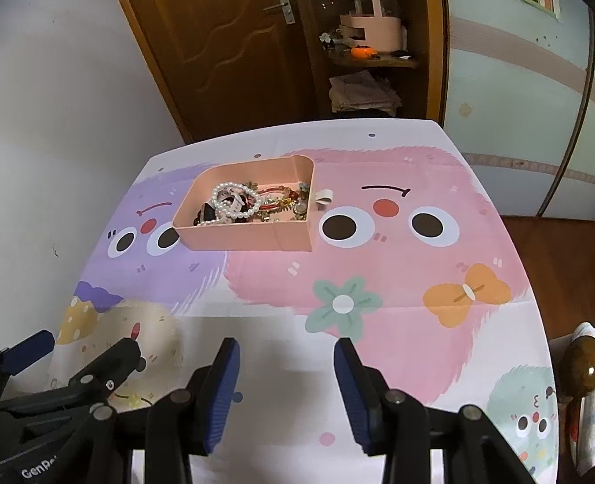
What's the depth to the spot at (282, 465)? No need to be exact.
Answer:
Maybe 6 inches.
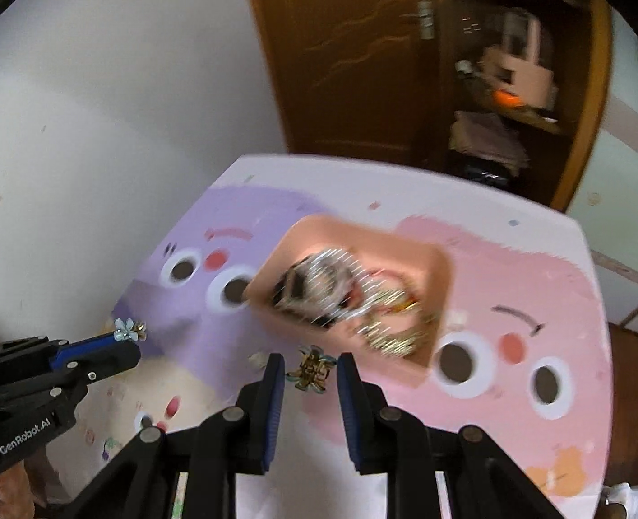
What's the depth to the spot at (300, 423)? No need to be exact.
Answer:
Maybe 8 inches.
